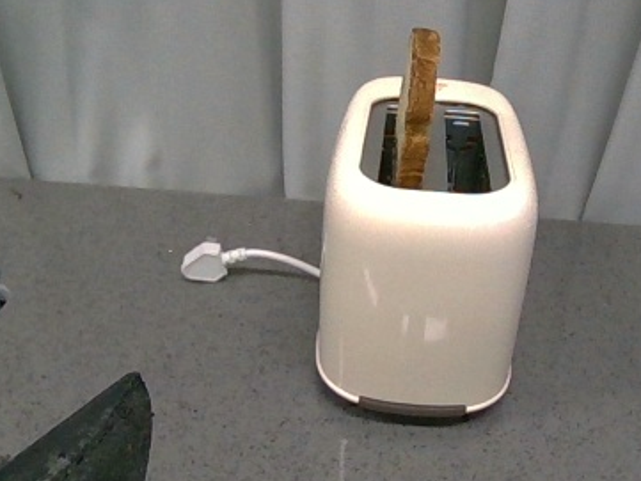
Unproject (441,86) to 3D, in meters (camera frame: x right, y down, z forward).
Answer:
(0.092, -0.117, 0.538)

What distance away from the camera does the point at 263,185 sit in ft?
2.445

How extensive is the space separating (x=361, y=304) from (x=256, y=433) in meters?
0.115

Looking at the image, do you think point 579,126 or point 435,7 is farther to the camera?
point 579,126

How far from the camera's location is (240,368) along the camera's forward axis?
51.4 cm

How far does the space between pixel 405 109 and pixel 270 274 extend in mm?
255

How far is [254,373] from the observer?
51.0 cm

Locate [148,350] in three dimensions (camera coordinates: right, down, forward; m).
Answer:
(-0.127, 0.082, 0.533)

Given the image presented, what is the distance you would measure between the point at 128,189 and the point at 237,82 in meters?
0.168

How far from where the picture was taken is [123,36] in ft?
2.250

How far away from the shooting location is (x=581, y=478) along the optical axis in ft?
1.406

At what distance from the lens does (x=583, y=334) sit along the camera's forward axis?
55.3 centimetres

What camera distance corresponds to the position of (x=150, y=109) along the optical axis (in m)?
0.720

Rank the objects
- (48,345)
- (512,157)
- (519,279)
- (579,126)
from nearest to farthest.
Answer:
(519,279) → (512,157) → (48,345) → (579,126)

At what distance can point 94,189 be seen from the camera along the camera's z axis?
75.7 centimetres

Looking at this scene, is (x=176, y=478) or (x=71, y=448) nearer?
(x=71, y=448)

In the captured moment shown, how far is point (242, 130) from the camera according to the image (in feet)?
2.347

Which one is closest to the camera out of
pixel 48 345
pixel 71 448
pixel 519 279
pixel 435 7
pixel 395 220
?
pixel 71 448

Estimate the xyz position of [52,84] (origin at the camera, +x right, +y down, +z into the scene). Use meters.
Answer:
(-0.263, -0.153, 0.726)

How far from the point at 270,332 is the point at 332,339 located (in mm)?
108

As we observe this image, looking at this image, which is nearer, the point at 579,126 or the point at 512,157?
the point at 512,157

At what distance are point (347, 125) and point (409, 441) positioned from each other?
0.215m
